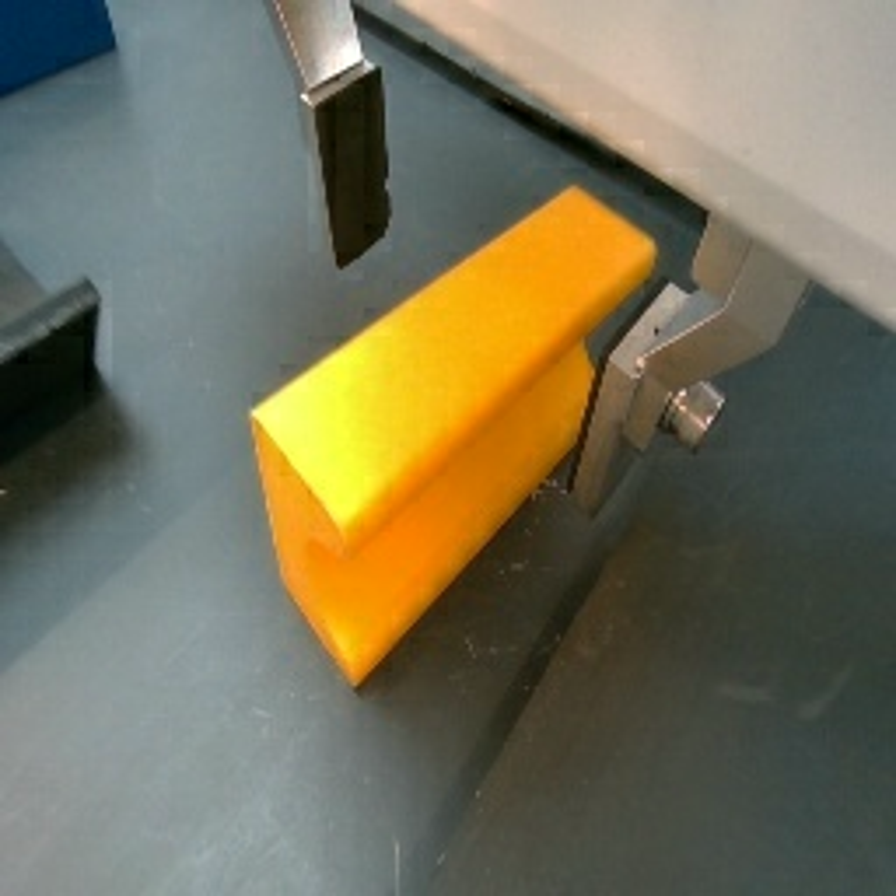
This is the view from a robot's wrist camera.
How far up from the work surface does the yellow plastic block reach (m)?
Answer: It stands 0.048 m high.
